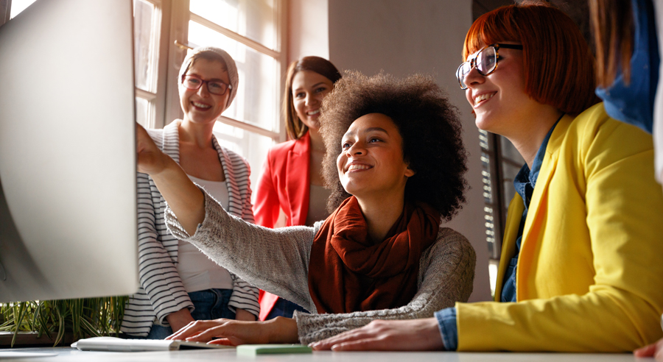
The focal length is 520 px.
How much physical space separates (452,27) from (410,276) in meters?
3.21

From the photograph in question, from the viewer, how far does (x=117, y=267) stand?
59cm

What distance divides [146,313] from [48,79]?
44.2 inches

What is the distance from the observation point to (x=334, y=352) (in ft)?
2.58

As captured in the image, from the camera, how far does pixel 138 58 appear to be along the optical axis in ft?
8.50

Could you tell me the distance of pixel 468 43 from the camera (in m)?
1.47

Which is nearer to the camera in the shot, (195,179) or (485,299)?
(195,179)

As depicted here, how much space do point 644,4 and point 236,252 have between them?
113cm

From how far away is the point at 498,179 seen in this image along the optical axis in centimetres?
513

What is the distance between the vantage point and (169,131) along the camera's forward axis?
2.03 m

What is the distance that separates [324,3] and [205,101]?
4.53 ft

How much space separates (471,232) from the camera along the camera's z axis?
3.96 m

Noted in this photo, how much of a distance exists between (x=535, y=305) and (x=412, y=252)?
0.63 metres

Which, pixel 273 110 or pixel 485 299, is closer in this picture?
pixel 273 110

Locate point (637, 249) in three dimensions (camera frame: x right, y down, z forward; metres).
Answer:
(0.47, 0.11, 0.79)

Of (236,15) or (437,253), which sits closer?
(437,253)

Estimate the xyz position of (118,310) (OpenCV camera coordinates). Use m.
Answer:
(-0.73, 0.45, 1.79)

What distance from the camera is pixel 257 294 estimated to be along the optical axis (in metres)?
1.90

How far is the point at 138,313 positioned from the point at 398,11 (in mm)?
2818

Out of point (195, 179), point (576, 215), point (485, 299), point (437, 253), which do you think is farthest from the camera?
point (485, 299)

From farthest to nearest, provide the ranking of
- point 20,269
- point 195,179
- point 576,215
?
point 195,179, point 576,215, point 20,269

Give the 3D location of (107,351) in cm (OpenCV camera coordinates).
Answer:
(-37, 29, 87)

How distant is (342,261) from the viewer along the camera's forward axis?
149 cm
